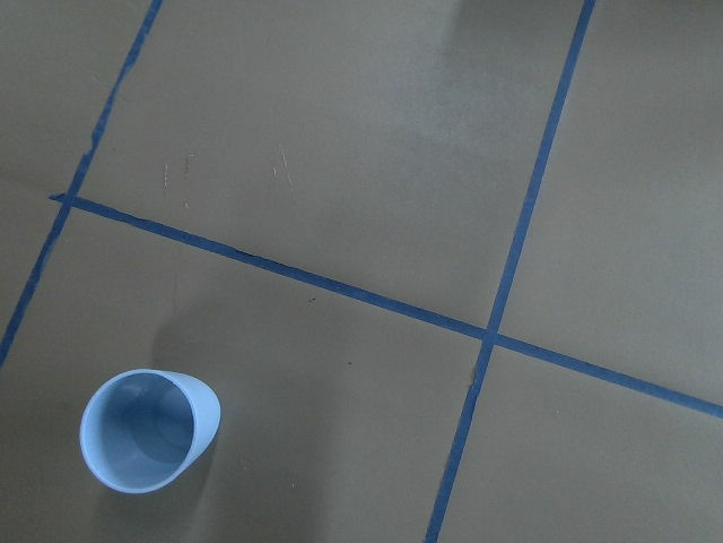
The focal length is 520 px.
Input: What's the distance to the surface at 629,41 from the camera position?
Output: 50.3 centimeters
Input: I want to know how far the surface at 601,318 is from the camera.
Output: 46.0 centimeters
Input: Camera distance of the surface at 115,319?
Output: 45.8 centimeters
